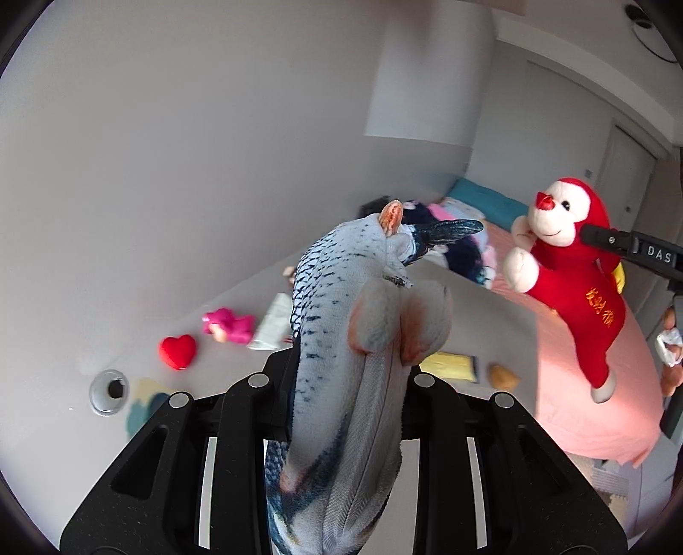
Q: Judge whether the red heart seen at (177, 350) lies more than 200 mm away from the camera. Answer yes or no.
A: yes
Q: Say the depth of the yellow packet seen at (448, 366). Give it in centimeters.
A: roughly 30.7 cm
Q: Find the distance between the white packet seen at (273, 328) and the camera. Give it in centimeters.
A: roughly 29.4 cm
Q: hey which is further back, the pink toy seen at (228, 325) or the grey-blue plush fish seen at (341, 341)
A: the pink toy
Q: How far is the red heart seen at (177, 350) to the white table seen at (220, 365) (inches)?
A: roughly 2.2 in
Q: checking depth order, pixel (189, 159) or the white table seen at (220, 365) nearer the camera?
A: pixel (189, 159)
